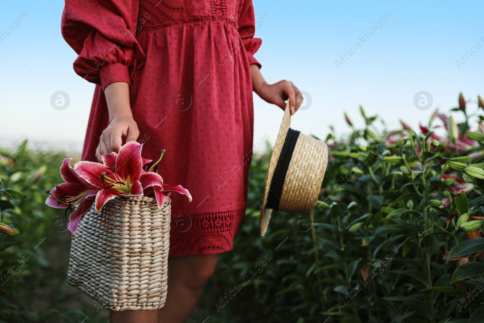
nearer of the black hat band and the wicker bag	The wicker bag
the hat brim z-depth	43.5 inches
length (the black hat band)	7.7 inches
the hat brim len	12.9 inches
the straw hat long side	13.1 inches
